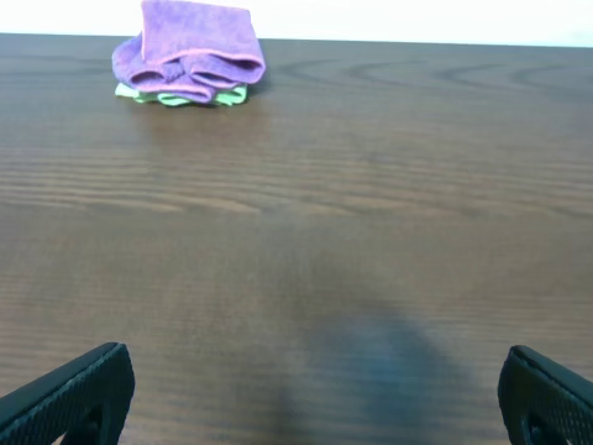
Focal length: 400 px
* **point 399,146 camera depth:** 38.2 centimeters
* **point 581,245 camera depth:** 29.3 centimeters
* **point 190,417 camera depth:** 21.3 centimeters
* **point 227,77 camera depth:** 41.0 centimeters
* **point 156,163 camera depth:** 36.5 centimeters
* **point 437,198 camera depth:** 33.1 centimeters
